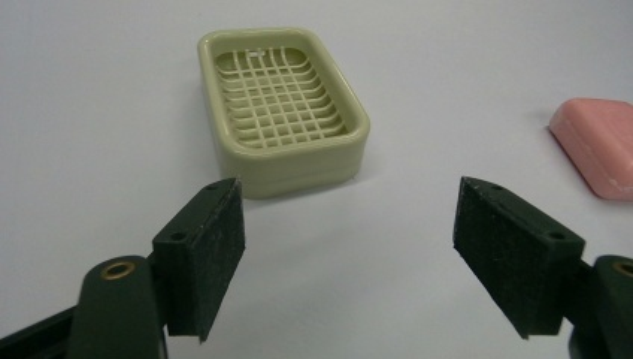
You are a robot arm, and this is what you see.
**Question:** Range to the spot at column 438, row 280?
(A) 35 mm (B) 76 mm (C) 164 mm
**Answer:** C

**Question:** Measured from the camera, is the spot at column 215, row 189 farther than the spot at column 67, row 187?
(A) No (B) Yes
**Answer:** A

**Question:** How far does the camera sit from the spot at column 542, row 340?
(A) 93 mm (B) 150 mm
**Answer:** B

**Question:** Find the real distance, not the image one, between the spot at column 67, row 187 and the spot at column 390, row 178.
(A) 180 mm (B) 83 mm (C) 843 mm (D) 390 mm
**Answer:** A

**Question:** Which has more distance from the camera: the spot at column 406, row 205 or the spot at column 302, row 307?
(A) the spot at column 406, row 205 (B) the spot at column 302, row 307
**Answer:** A

